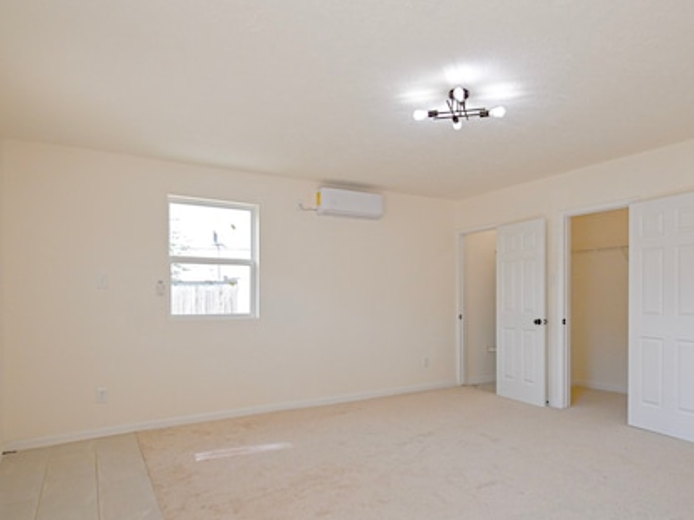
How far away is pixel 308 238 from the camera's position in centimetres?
534

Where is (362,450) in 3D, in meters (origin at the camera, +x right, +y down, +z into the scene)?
(0.13, 1.48, 3.62)

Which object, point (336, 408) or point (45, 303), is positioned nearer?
point (45, 303)

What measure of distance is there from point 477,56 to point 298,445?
3054 mm

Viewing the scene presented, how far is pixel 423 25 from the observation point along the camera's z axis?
2.32 m

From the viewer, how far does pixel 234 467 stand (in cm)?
339

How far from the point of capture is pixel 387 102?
3.22 metres

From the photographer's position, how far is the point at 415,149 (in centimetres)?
416

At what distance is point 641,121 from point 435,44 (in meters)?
1.91

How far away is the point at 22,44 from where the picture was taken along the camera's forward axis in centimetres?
272

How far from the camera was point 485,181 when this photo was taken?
524 centimetres

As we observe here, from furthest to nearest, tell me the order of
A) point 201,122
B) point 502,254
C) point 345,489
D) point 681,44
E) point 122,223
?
point 502,254
point 122,223
point 201,122
point 345,489
point 681,44

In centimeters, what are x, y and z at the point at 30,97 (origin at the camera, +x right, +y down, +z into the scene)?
(-197, -101, 338)

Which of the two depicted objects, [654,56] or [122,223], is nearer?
[654,56]

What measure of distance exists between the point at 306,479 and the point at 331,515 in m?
0.59

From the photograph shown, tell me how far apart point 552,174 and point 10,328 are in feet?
16.7

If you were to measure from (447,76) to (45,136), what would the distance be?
3.21 meters

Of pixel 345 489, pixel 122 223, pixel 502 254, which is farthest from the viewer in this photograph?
pixel 502 254

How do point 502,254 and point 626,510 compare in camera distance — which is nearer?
point 626,510

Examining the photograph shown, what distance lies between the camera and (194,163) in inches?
189

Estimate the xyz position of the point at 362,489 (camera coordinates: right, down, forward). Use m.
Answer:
(0.10, 1.42, 2.88)

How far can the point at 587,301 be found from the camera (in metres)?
6.05

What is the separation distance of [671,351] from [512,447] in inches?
64.2
